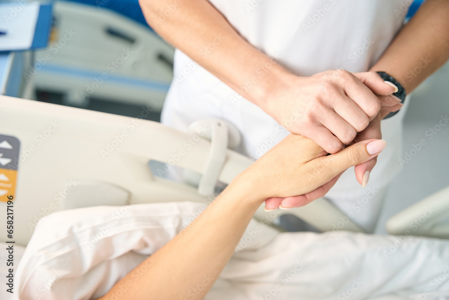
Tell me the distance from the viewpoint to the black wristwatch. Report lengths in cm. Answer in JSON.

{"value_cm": 53.3}

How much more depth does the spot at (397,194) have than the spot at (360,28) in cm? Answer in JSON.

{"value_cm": 53.1}

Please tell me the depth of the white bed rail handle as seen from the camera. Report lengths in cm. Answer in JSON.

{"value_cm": 58.6}

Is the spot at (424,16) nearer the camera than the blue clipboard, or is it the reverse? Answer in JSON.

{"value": "spot at (424,16)"}

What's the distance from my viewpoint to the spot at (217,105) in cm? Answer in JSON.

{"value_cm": 61.3}

